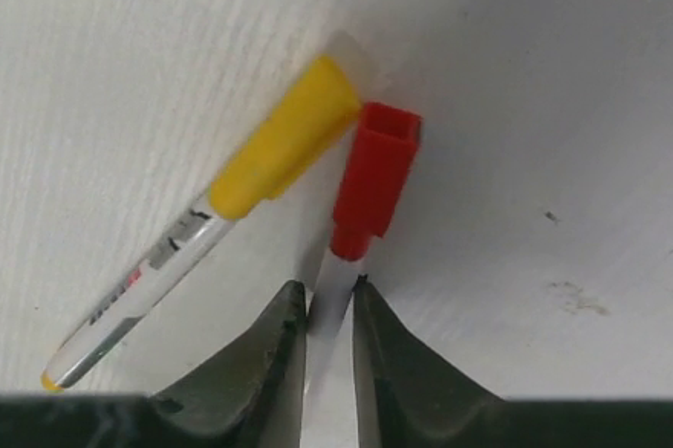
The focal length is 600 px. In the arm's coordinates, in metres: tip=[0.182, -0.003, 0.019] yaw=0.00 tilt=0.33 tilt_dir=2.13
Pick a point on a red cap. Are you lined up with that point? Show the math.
Red cap: at (386, 142)
Where the gripper would land: (330, 293)
Offset right in the picture ≈ 0.013 m
Offset up in the picture ≈ 0.049 m
Picture right, in the arm's axes = (cos(yaw), sin(yaw)) = (cos(0.00), sin(0.00)) = (1.000, 0.000)
Picture up, in the arm's axes = (-sin(yaw), cos(yaw)) = (0.000, 1.000)
Move = offset right × picture right + offset up × picture up = 0.013 × (1.000, 0.000) + 0.049 × (0.000, 1.000) = (0.013, 0.049) m
New position = tip + move = (0.182, -0.003) + (0.013, 0.049) = (0.195, 0.046) m
Distance to move = √(0.013² + 0.049²) = 0.051 m
Lined up (within 0.02 m)? 0.051 ≥ 0.02, so no
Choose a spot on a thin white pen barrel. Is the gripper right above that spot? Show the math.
Thin white pen barrel: at (199, 227)
Where the gripper would land: (330, 293)
Offset right in the picture ≈ -0.031 m
Offset up in the picture ≈ 0.018 m
Picture right, in the arm's axes = (cos(yaw), sin(yaw)) = (cos(0.00), sin(0.00)) = (1.000, 0.000)
Picture up, in the arm's axes = (-sin(yaw), cos(yaw)) = (0.000, 1.000)
Move = offset right × picture right + offset up × picture up = -0.031 × (1.000, 0.000) + 0.018 × (0.000, 1.000) = (-0.031, 0.018) m
New position = tip + move = (0.182, -0.003) + (-0.031, 0.018) = (0.151, 0.015) m
Distance to move = √((-0.031)² + 0.018²) = 0.036 m
Lined up (within 0.02 m)? 0.036 ≥ 0.02, so no
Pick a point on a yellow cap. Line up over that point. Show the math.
Yellow cap: at (318, 110)
Where the gripper would land: (330, 293)
Offset right in the picture ≈ -0.001 m
Offset up in the picture ≈ 0.052 m
Picture right, in the arm's axes = (cos(yaw), sin(yaw)) = (cos(0.00), sin(0.00)) = (1.000, 0.000)
Picture up, in the arm's axes = (-sin(yaw), cos(yaw)) = (0.000, 1.000)
Move = offset right × picture right + offset up × picture up = -0.001 × (1.000, 0.000) + 0.052 × (0.000, 1.000) = (-0.001, 0.052) m
New position = tip + move = (0.182, -0.003) + (-0.001, 0.052) = (0.181, 0.049) m
Distance to move = √((-0.001)² + 0.052²) = 0.052 m
Lined up already (within 0.02 m)? 0.052 ≥ 0.02, so no
